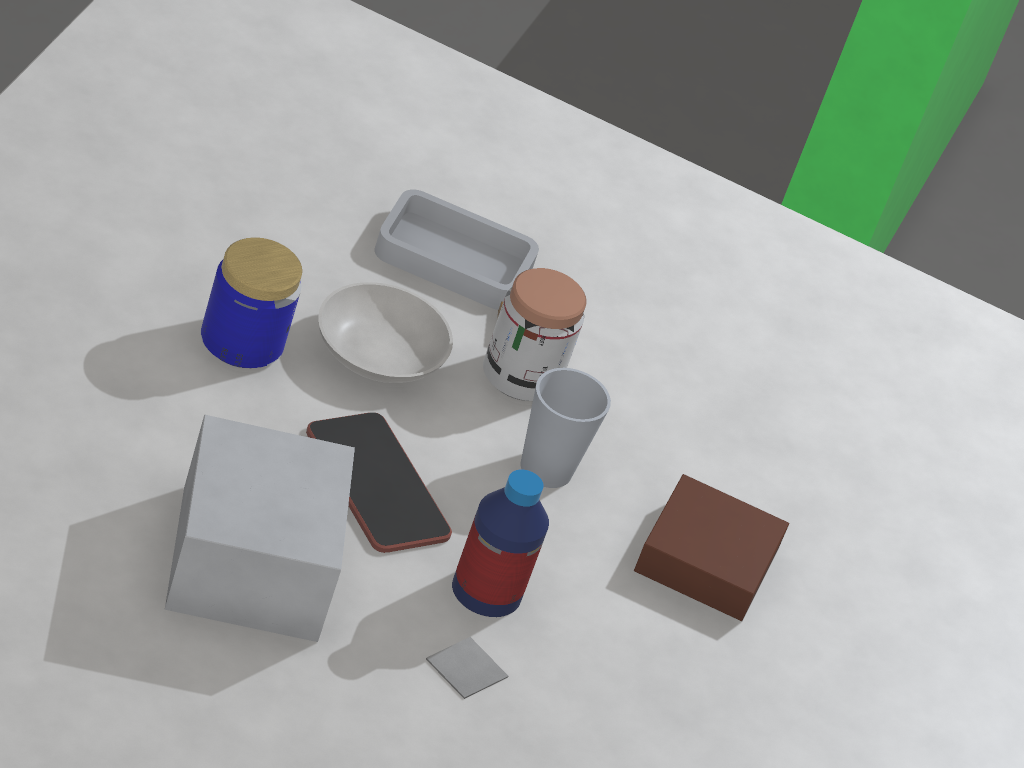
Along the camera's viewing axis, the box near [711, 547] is 3.23 metres out.
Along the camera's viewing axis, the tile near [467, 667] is 3.09 metres out.
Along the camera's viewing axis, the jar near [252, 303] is 3.24 metres out.
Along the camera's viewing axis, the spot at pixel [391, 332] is 3.37 metres out.
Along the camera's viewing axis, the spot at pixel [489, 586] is 3.12 metres out.
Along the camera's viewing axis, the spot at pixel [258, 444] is 3.10 metres out.
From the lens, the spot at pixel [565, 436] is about 3.23 metres away.
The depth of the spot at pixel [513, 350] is 3.32 metres.
